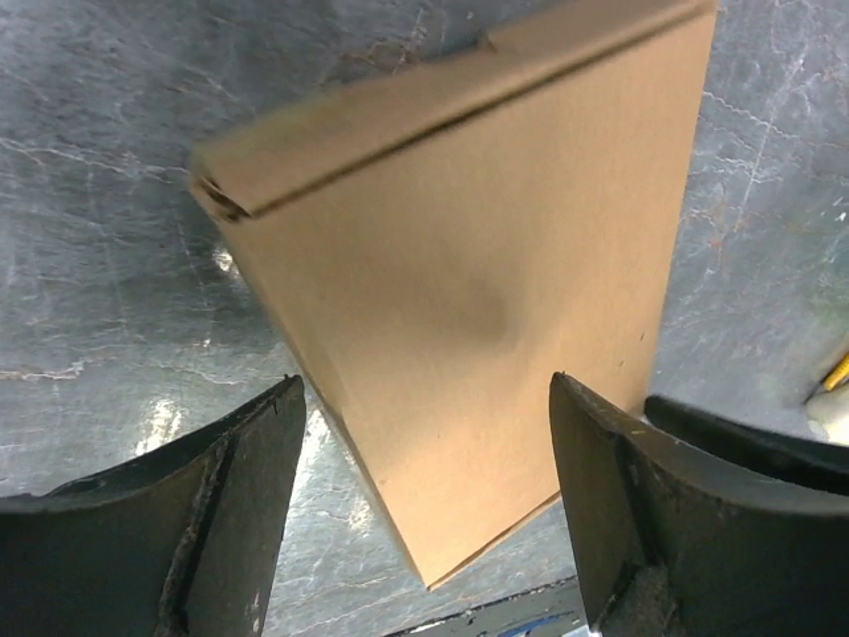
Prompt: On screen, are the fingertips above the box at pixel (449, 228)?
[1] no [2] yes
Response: 1

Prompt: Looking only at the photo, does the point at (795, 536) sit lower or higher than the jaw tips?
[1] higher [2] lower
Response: 2

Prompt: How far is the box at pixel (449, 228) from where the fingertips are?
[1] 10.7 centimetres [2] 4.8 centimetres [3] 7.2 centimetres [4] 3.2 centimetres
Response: 2

